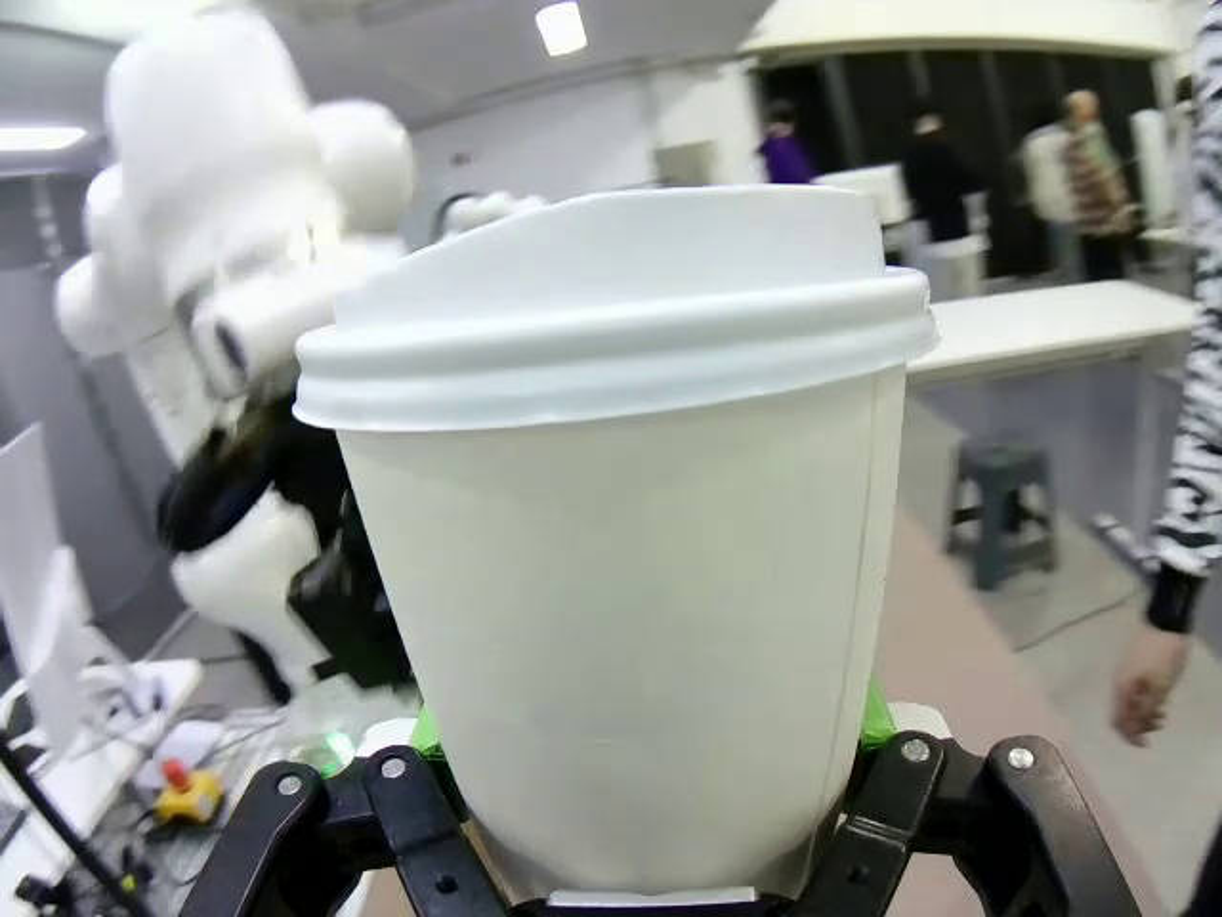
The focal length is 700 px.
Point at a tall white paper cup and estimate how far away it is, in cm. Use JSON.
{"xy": [613, 409], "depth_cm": 5.9}
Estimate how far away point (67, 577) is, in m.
0.89
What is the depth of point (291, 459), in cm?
25.5
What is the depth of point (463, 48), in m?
3.90
